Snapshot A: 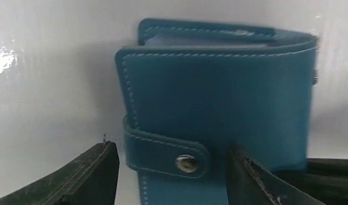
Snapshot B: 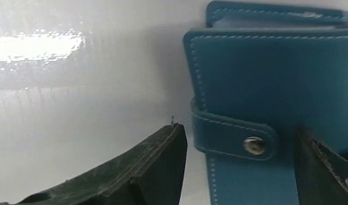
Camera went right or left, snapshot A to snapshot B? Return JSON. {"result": "left"}
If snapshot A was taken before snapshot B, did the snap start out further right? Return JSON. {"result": "no"}
